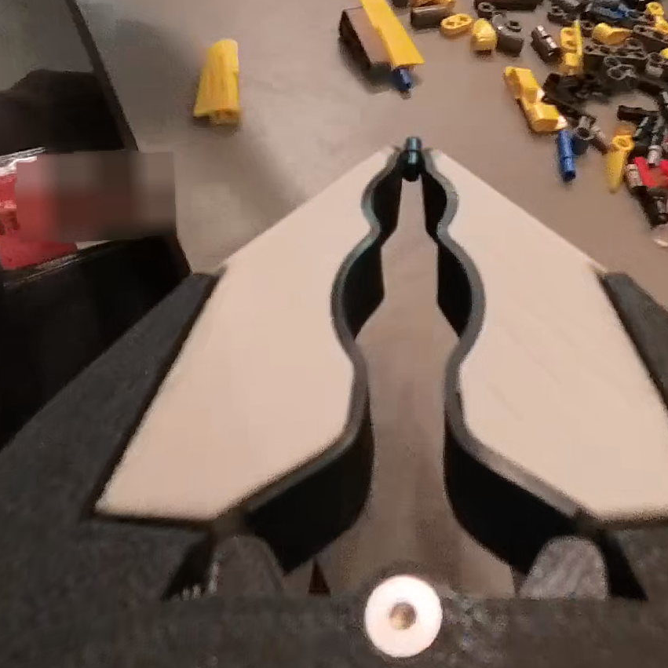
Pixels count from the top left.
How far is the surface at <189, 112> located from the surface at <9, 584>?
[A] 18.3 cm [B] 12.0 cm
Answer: A
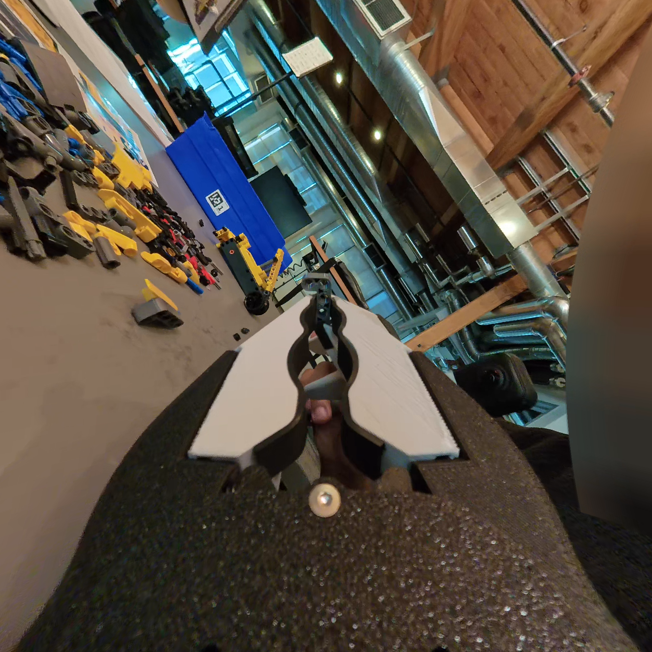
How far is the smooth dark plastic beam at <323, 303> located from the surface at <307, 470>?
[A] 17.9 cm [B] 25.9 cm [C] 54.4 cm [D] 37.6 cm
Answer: A
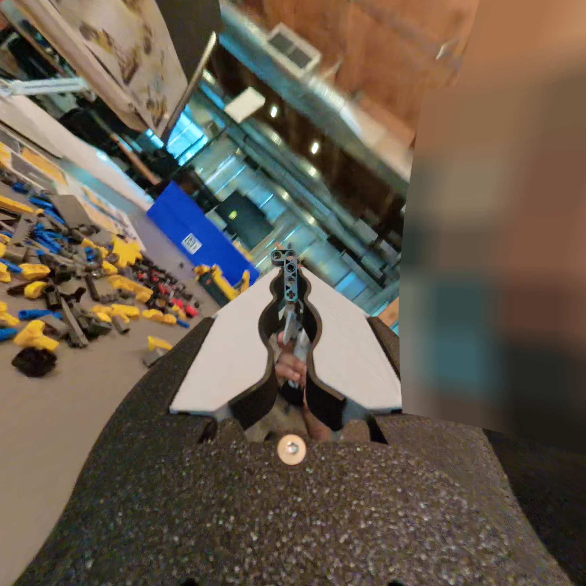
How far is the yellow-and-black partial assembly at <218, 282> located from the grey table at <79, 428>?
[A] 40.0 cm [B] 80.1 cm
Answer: A
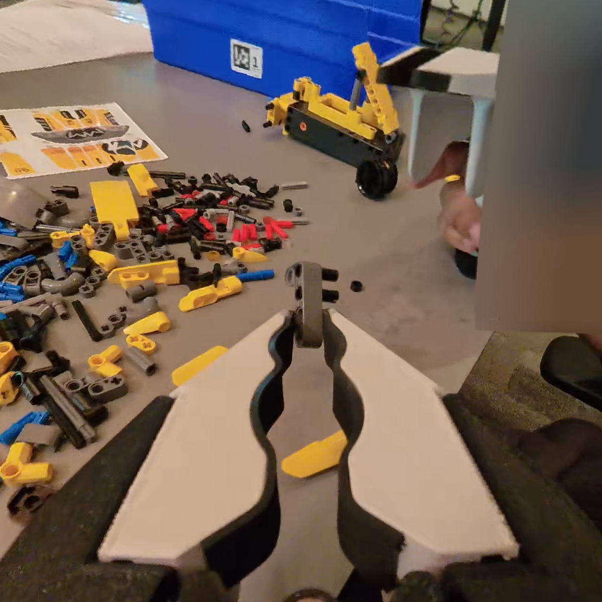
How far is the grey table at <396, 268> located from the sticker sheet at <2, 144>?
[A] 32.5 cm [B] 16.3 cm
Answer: A
